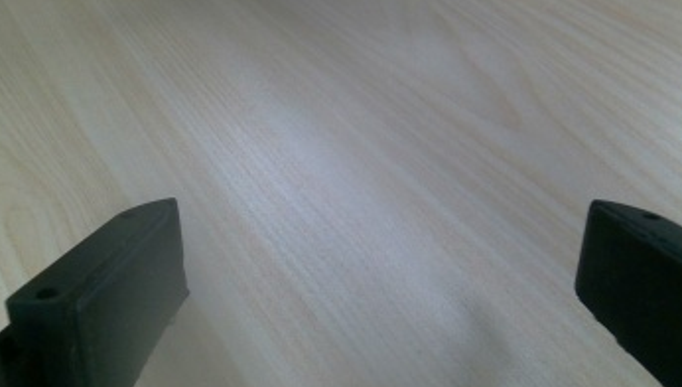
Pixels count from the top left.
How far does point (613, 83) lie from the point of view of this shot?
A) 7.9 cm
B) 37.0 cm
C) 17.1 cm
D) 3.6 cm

C

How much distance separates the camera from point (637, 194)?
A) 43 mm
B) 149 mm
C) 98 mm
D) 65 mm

B

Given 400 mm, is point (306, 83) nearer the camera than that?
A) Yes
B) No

A

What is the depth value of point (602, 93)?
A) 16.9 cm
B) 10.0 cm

A

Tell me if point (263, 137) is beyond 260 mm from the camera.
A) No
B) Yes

A

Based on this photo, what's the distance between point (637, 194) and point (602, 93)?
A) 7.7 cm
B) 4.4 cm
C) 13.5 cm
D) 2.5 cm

B

